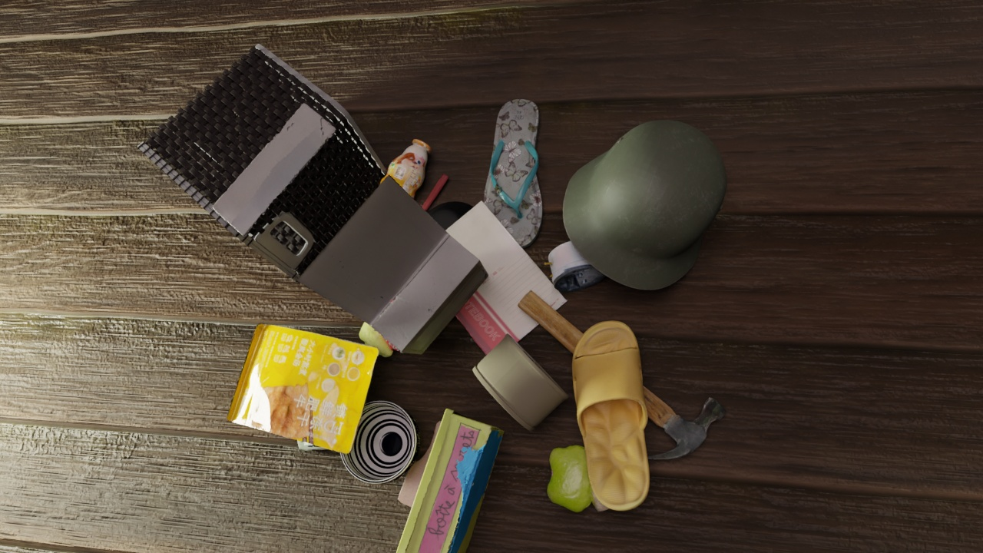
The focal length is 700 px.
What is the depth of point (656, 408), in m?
1.02
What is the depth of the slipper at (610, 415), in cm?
97.0
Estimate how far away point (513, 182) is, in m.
1.13
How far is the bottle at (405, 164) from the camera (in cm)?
119.4
